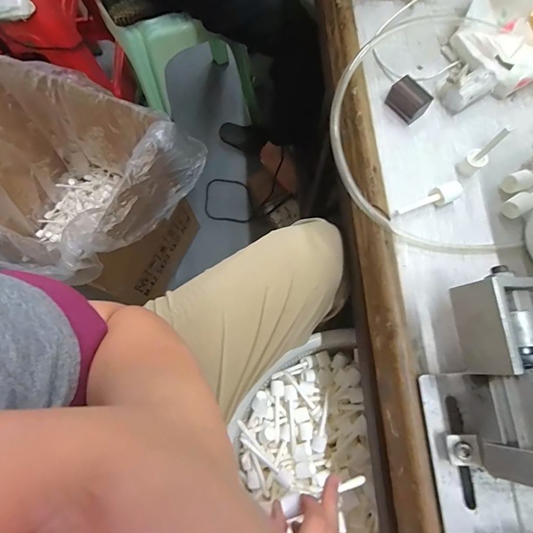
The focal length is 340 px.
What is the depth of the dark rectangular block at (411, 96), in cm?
34.9
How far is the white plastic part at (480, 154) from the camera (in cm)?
31.6
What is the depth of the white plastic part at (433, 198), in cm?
32.8
